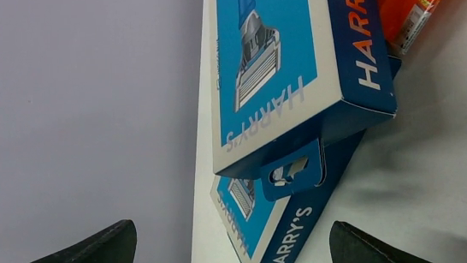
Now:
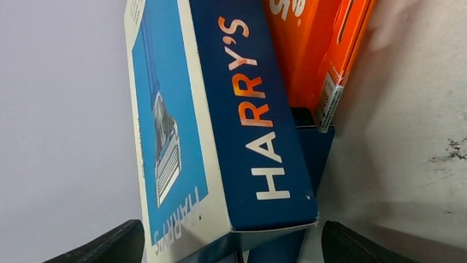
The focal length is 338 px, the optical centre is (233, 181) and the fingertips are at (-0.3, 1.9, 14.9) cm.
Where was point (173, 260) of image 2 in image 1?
[252, 149]
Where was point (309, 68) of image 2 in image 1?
[396, 2]
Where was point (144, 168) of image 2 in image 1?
[219, 81]
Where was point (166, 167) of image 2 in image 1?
[255, 72]
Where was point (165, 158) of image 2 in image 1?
[255, 65]
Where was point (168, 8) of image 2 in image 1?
out of view
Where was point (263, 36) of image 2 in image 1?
out of view
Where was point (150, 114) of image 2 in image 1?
[235, 33]
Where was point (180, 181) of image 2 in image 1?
[276, 79]
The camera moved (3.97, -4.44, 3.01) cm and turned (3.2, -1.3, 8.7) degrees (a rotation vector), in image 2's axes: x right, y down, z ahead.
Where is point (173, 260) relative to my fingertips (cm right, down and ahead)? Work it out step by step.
Match in image 1: (252, 149)
Lens distortion: small
Without the rotation = (252, 149) rotated by (-3.2, 1.3, -8.7) degrees = (256, 165)
Disparity in y = 165 - 260 = -95 px
Pixels from centre = 165 - 181 = -16 px
Depth = (focal length · move down - pixels from centre · move ahead) / disparity = (338 · (-4.44) - (-16) · 3.01) / (-95) = (-1500.72 - (-48.16)) / (-95) = -1452.56 / (-95) = 15.3 cm
Right of the camera = (x - centre x) · depth / focal length = (173 - 233) · 15.3 / 338 = -2.7 cm
Down from the camera = (y - centre y) · depth / focal length = (260 - 181) · 15.3 / 338 = 3.6 cm
From the fingertips = (right, down, depth) - fingertips = (-2.7, 3.6, 15.3) - (-0.3, 1.9, 14.9) = (-2.4, 1.7, 0.4) cm
Would the fingertips close on that exact spot? maybe
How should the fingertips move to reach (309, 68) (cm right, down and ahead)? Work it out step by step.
Match in image 1: (396, 2)
Lens distortion: small
Without the rotation = (396, 2) rotated by (-3.2, 1.3, -8.7) degrees = (373, 1)
Disparity in y = 1 - 68 = -67 px
Pixels from centre = 1 - 181 = -180 px
Depth = (focal length · move down - pixels from centre · move ahead) / disparity = (338 · (-4.44) - (-180) · 3.01) / (-67) = (-1500.72 - (-541.8)) / (-67) = -958.92 / (-67) = 14.3 cm
Right of the camera = (x - centre x) · depth / focal length = (309 - 233) · 14.3 / 338 = 3.2 cm
Down from the camera = (y - centre y) · depth / focal length = (68 - 181) · 14.3 / 338 = -4.8 cm
From the fingertips = (right, down, depth) - fingertips = (3.2, -4.8, 14.3) - (-0.3, 1.9, 14.9) = (3.5, -6.7, -0.6) cm
Would the fingertips close on that exact spot? no
